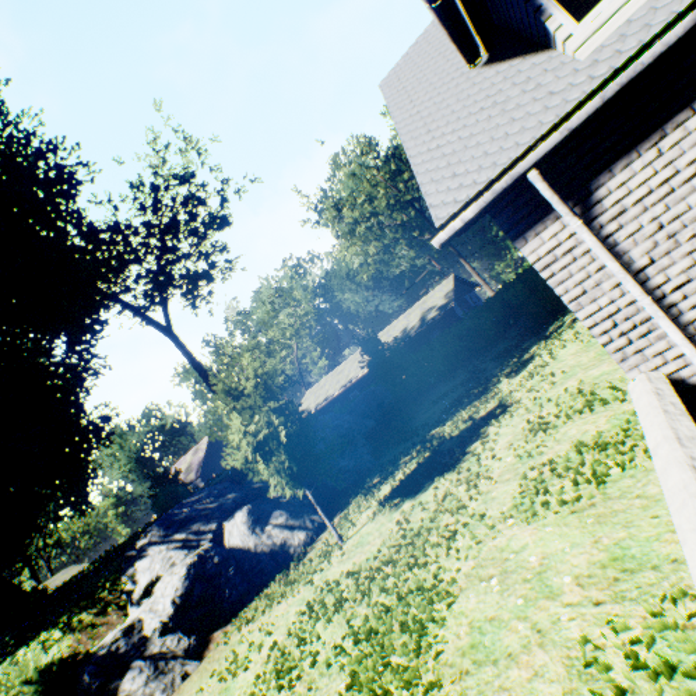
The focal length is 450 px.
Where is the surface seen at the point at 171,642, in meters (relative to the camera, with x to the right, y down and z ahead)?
(-3.95, 6.51, 9.92)

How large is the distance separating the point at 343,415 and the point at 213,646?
611 inches

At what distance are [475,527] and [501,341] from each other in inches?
783

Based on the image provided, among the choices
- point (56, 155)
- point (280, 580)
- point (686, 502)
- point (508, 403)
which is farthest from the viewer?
point (56, 155)

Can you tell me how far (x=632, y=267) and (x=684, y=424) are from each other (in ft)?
6.14

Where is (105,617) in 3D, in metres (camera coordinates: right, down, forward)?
(-6.26, 6.90, 11.35)

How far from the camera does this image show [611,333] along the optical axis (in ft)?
16.6

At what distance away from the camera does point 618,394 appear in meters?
7.36

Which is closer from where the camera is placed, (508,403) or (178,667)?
(178,667)

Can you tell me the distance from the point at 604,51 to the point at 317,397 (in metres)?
42.7

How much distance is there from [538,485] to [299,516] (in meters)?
8.36

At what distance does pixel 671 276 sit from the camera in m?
4.73

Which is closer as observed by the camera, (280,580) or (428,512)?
(428,512)

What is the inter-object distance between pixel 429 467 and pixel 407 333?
28233 mm

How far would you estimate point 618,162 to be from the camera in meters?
4.68

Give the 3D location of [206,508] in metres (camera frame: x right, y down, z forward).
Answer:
(-4.42, 4.93, 13.73)

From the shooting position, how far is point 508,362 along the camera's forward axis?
1760cm

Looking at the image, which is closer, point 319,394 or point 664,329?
point 664,329

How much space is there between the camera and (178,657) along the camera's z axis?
9.47 meters

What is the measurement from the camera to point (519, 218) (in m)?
5.17

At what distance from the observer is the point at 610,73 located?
433 centimetres

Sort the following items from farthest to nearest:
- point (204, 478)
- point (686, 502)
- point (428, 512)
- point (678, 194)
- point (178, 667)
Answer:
point (204, 478), point (178, 667), point (428, 512), point (678, 194), point (686, 502)

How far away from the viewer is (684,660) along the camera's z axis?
3006 millimetres
